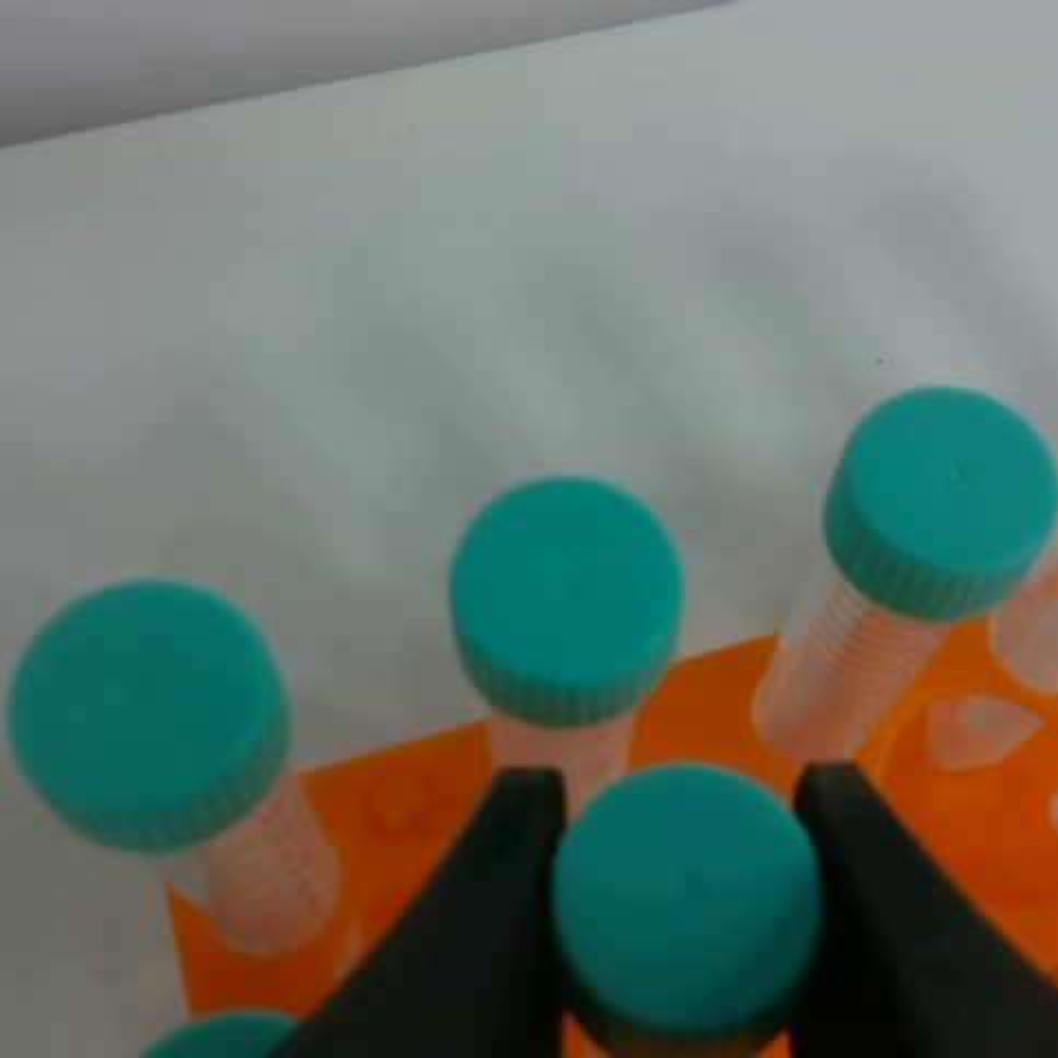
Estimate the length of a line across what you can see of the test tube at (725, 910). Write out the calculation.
Physical size ≈ 1.9 cm
Endpoints: (552, 910), (821, 910)
Apparent size = 821 - 552 = 269 px
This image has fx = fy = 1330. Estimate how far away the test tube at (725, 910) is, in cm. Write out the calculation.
Distance from the camera = focal length × physical size / apparent size = 1330 × 1.9 / 269 = 9.4 cm
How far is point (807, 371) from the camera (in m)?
0.277
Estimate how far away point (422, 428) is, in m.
0.257
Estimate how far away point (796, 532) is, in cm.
25.8
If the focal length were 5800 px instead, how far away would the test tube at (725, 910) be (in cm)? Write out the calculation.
Distance from the camera = focal length × physical size / apparent size = 5800 × 1.9 / 269 = 41.0 cm
